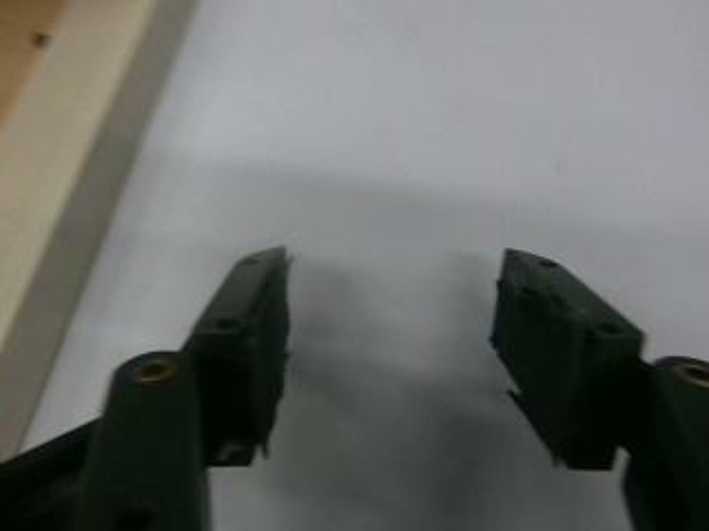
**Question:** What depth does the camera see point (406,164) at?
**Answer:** Roughly 0.134 m.

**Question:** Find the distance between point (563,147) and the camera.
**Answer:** Roughly 0.139 m.

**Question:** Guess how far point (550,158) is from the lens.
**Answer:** Roughly 0.137 m.

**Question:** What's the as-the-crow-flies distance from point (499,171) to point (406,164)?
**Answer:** Roughly 0.026 m.

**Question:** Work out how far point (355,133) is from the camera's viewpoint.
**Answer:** Roughly 0.137 m.

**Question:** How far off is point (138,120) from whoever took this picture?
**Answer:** Roughly 0.137 m.

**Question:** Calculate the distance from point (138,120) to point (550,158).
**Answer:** Roughly 0.118 m.

